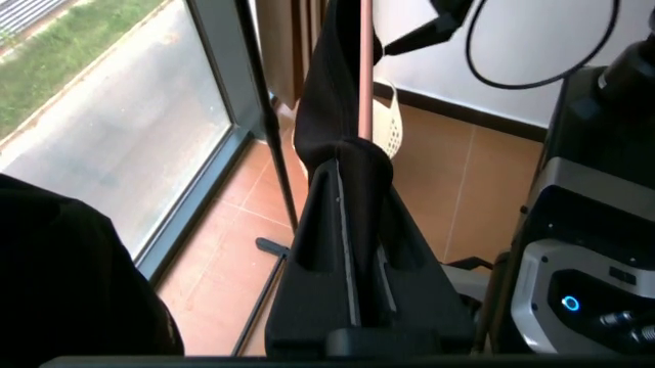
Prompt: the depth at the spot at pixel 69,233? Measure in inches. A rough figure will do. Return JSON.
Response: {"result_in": 13}

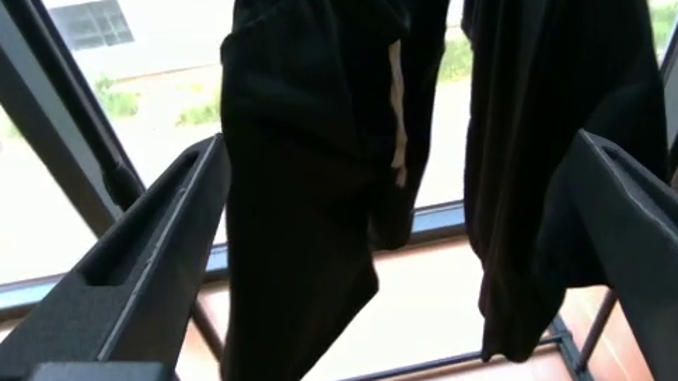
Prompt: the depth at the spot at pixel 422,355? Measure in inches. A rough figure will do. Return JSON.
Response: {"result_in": 46}

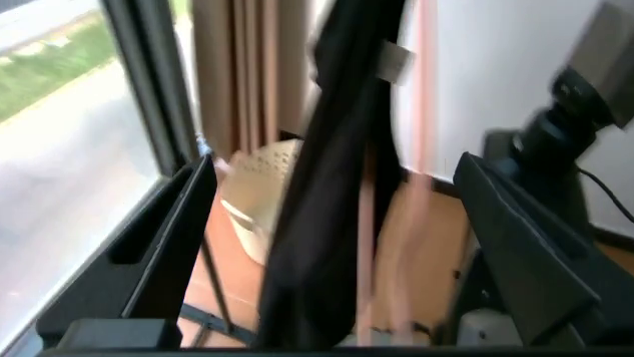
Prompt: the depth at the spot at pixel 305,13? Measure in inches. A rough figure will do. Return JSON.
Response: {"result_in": 46}

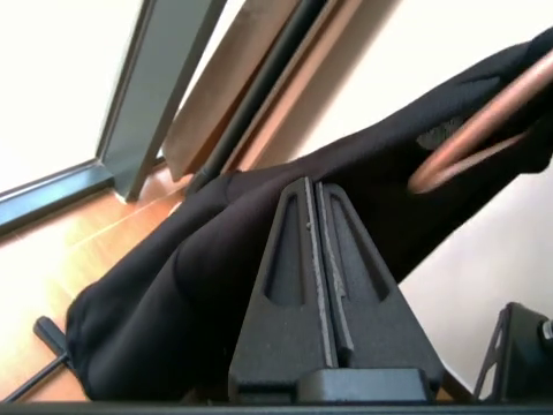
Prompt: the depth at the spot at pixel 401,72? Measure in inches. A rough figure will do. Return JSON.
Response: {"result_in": 45}

